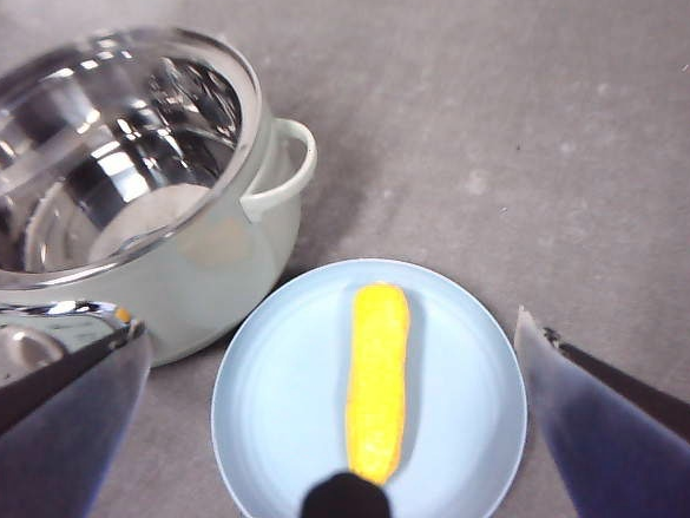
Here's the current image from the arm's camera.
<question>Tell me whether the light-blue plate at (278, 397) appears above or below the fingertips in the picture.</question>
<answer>The light-blue plate at (278, 397) appears below the fingertips in the picture.</answer>
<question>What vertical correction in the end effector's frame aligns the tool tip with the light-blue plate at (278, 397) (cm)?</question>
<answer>The up/down move of the end effector in its own frame that lines it up with the light-blue plate at (278, 397) is 16.4 centimeters down.</answer>
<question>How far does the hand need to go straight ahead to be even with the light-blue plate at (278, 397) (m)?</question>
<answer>Around 0.184 meters forward.</answer>
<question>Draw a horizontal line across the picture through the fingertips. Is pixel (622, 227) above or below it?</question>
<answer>Pixel (622, 227) appears above the fingertips in the picture.</answer>
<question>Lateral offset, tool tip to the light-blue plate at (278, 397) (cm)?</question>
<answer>For the light-blue plate at (278, 397): 3.9 centimeters to the left.</answer>
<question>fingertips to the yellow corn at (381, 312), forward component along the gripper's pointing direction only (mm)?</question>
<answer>194 millimeters from the fingertips.</answer>
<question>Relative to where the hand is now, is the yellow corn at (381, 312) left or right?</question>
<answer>Right, no doubt.</answer>
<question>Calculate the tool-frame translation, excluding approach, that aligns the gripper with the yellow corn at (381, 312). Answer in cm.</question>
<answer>To line the gripper up with the yellow corn at (381, 312) in its own frame, it should move 3.0 centimeters to the right and 10.4 centimeters down.</answer>
